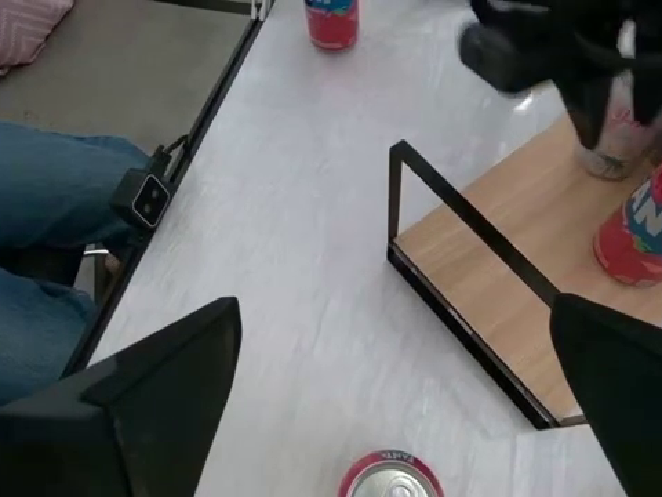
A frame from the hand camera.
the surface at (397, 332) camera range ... 41.3 cm
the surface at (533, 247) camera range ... 38.8 cm
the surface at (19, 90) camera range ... 146.5 cm
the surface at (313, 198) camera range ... 48.6 cm
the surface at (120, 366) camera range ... 7.3 cm
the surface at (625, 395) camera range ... 7.9 cm
